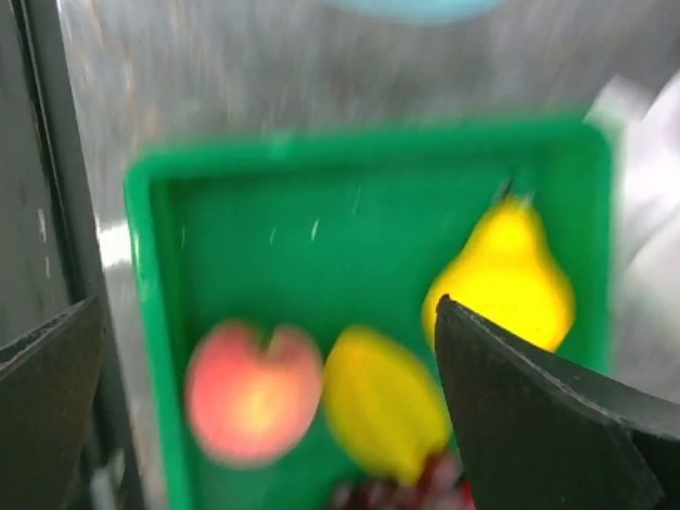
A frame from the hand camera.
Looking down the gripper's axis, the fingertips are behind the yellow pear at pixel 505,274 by 4 in.
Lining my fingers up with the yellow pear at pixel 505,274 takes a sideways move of 5 in right.
